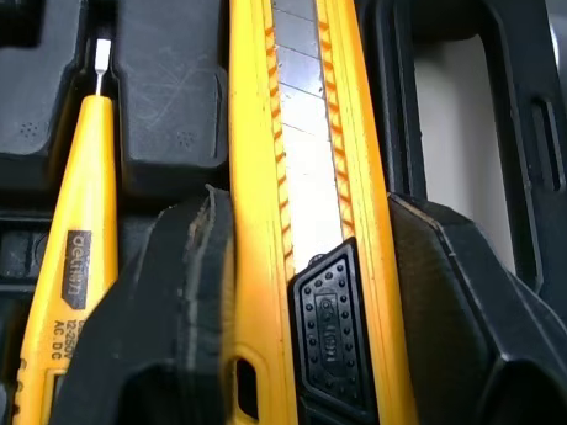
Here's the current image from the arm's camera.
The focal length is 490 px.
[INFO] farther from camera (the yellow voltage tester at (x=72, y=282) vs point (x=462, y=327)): yellow voltage tester at (x=72, y=282)
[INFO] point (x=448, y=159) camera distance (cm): 12.5
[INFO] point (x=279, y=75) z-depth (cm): 9.7
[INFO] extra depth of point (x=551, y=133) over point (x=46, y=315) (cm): 4.0
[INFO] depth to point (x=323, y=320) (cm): 8.0
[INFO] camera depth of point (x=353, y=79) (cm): 9.8
